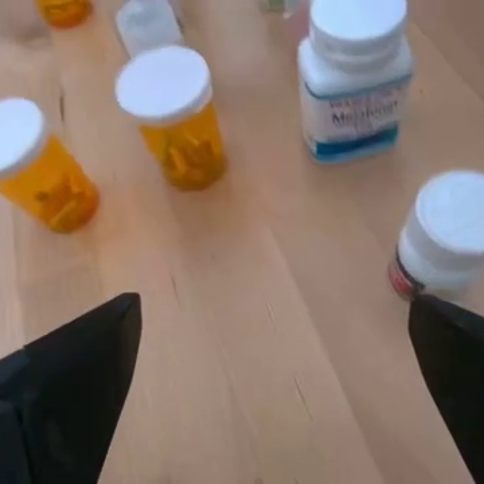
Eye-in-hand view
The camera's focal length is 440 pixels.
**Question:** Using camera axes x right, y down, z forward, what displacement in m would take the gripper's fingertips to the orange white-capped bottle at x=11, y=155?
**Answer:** [-0.115, -0.057, 0.087]

